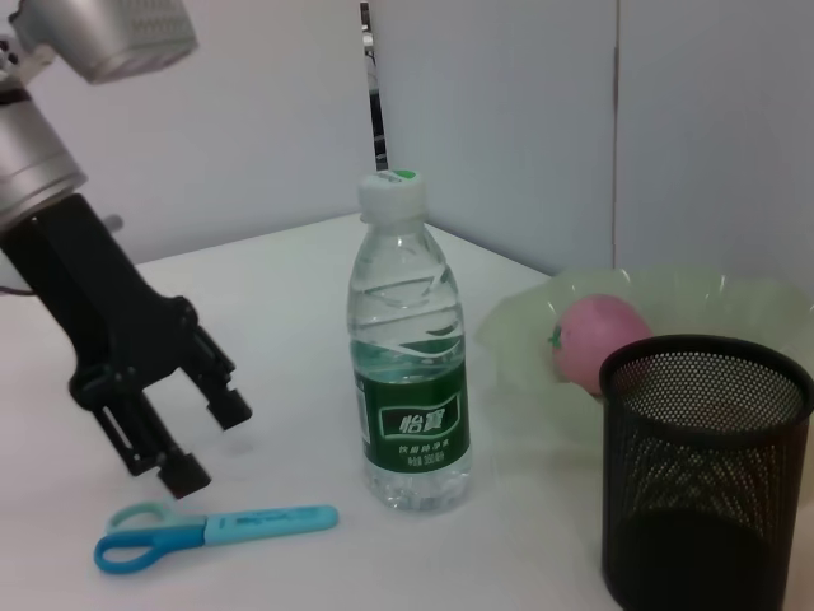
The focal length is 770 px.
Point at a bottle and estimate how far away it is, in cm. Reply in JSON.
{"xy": [405, 315], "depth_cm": 36.8}
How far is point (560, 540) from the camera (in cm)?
38.6
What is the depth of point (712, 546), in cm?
30.2
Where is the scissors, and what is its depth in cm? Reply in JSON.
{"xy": [173, 531], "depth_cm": 40.3}
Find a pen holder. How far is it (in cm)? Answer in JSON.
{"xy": [707, 414], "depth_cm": 36.0}
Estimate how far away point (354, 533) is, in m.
0.40
